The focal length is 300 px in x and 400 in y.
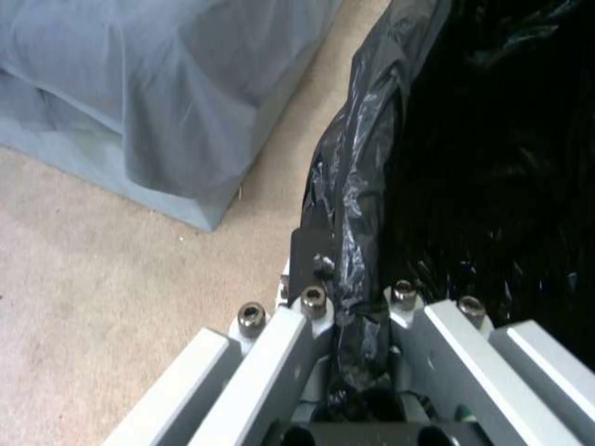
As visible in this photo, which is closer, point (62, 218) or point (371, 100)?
point (371, 100)

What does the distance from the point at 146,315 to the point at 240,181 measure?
23.9cm

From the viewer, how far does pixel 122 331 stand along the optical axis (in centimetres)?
49.7

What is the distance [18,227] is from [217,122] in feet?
1.998

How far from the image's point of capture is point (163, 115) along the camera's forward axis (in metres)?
0.365

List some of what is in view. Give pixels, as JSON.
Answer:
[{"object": "black liner", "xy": [360, 186]}]

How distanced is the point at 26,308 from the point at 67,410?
21.8 centimetres

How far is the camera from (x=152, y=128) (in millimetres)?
370

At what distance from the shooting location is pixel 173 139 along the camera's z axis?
1.265ft

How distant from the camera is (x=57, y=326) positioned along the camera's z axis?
0.528 metres

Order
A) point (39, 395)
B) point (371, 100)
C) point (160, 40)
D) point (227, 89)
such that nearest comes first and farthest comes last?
point (371, 100) → point (160, 40) → point (227, 89) → point (39, 395)

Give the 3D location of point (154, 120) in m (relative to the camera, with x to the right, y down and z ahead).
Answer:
(-0.174, -0.098, 0.365)

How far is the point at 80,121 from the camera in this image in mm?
454

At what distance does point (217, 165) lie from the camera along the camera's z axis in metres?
0.421

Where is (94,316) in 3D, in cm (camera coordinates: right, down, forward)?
(-35.4, 11.6, 52.2)

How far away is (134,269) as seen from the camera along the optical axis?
0.554 m

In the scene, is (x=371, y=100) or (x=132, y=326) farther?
(x=132, y=326)

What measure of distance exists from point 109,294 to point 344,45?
2.211 feet
